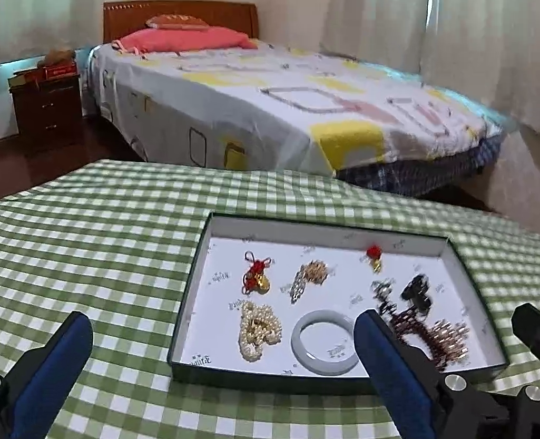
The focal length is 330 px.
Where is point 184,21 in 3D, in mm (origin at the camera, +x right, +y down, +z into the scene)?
(-538, -1366, 1877)

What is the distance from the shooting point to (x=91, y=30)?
1702 millimetres

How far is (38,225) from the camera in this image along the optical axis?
0.377 m

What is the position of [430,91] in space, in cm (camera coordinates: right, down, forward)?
(85.6, -65.6, 146.2)

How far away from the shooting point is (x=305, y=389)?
236 millimetres

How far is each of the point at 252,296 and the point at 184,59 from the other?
1454 mm

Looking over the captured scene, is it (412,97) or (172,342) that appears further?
(412,97)

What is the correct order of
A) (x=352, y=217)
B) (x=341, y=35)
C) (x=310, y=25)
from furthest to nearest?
(x=310, y=25)
(x=341, y=35)
(x=352, y=217)

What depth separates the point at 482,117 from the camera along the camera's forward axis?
135.1cm

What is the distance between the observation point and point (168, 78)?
3.218 feet

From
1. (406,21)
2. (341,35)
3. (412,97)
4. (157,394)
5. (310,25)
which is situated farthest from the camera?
(310,25)

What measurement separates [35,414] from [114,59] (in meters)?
1.853

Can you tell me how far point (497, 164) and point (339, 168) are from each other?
4.604ft

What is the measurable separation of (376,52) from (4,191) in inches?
90.31

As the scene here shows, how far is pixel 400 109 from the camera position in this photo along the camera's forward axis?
0.982 meters

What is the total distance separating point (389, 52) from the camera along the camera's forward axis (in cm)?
168.2

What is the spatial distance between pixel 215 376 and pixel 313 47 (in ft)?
8.178

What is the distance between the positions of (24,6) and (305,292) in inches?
93.24

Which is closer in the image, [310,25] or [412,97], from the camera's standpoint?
[412,97]

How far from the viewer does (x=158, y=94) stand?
1034mm

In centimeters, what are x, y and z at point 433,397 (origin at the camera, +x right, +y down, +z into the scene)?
(4.4, 4.5, 6.8)

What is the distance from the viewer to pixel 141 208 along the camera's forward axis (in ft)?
1.441

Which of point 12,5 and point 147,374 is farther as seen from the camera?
point 12,5
